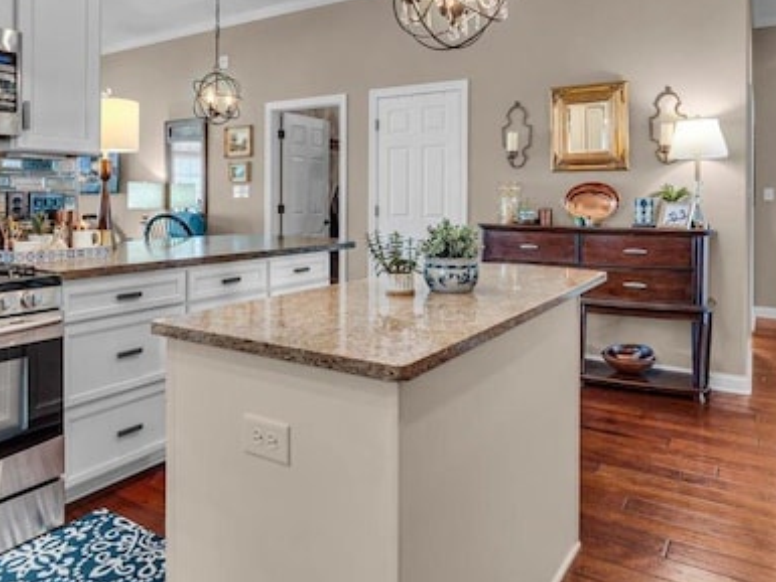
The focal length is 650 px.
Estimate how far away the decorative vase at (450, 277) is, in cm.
188.4
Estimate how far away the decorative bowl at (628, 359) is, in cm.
407.4
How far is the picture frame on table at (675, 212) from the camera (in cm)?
410.5
